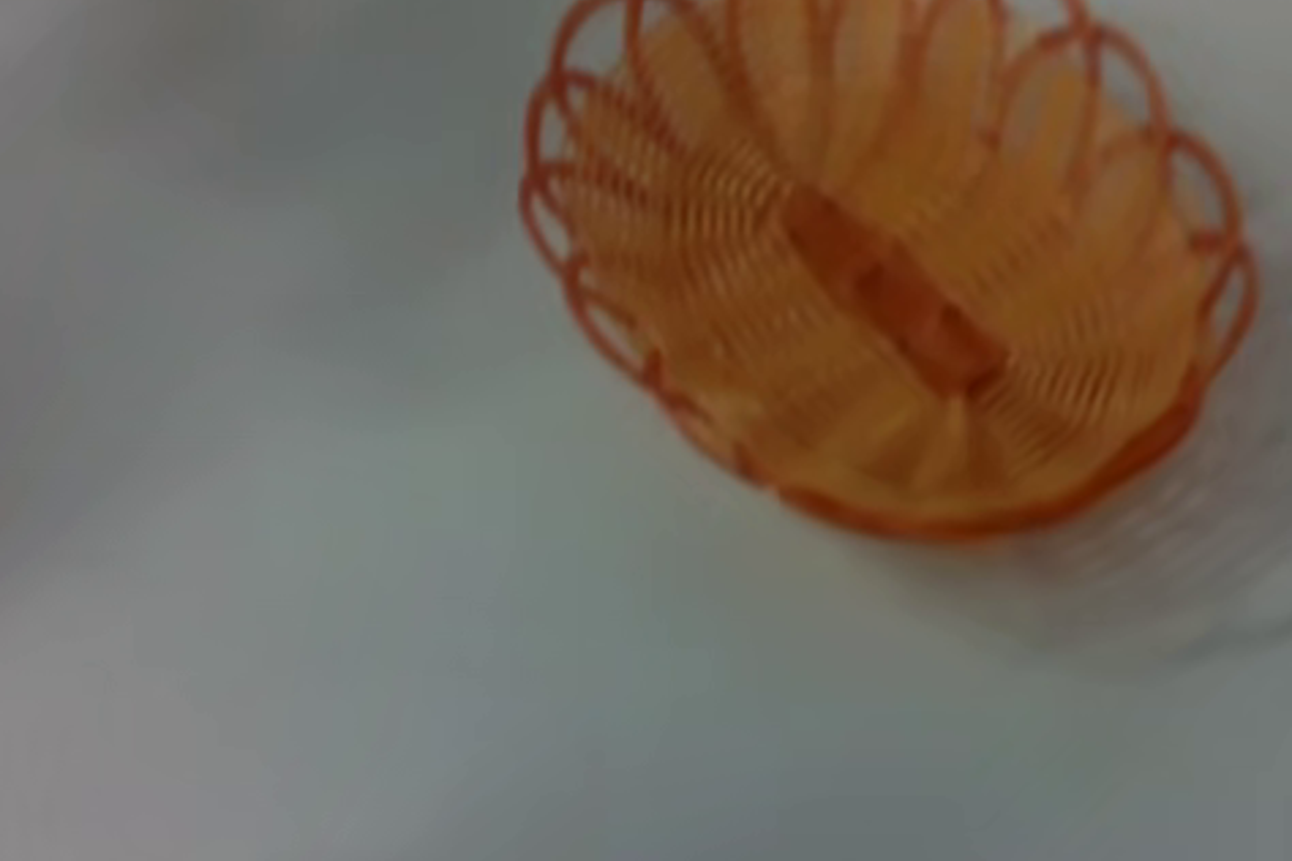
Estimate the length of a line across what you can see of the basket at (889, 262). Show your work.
True size ~ 16.9 cm
Opposite edges: (675, 425), (1088, 12)
Size in pixels = sqrt((1088 - 675)**2 + (425 - 12)**2) = 584 px
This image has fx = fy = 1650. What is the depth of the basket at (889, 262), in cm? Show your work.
Distance from the camera = focal length * true size / size in pixels = 1650 * 16.9 / 584 = 47.7 cm
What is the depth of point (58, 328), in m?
0.49
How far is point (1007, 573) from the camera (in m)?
0.40
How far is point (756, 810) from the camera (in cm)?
38.3
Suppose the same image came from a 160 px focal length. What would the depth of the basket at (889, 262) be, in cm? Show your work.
Distance from the camera = focal length * true size / size in pixels = 160 * 16.9 / 584 = 4.6 cm
